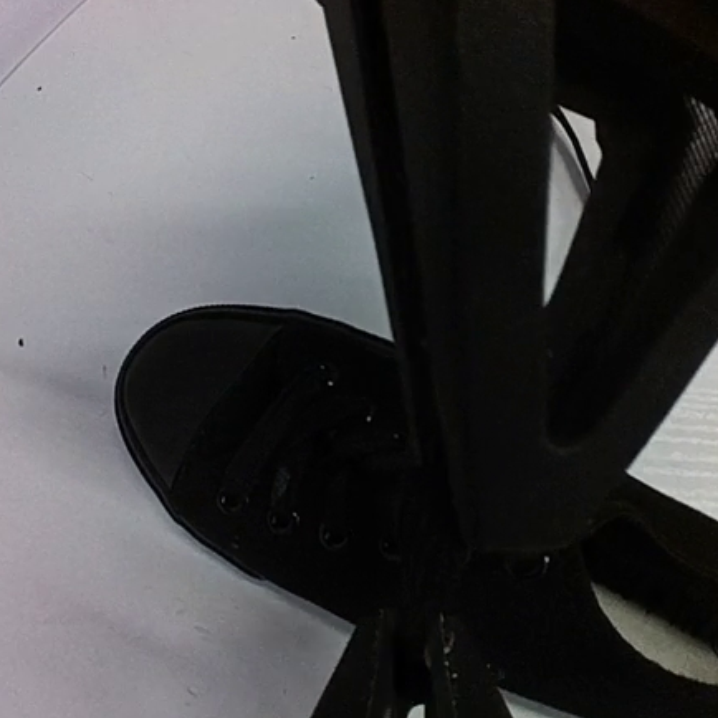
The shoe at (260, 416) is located 0.084 meters from the end effector's fingertips.
